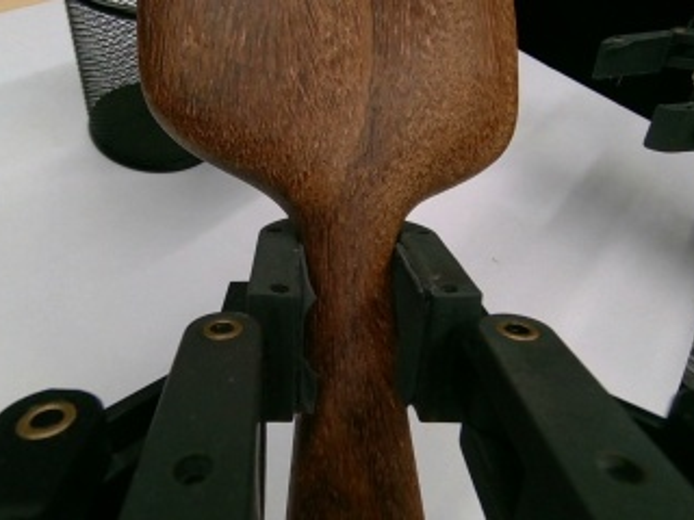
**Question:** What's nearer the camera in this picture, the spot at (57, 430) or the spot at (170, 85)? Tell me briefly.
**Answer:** The closer one is the spot at (57, 430).

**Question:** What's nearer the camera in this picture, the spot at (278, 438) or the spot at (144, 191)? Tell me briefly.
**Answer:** The closer one is the spot at (278, 438).

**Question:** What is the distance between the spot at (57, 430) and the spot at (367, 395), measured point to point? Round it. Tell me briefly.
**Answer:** The distance is about 5 cm.

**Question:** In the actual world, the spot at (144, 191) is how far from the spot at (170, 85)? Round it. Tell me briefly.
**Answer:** Best guess: 20 cm.

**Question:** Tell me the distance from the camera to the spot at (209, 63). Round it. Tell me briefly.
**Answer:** It's 8 cm away.

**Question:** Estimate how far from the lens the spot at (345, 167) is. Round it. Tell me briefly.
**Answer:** The depth is 8 cm.

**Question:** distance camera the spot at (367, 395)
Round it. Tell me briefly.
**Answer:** I'd estimate 8 cm.

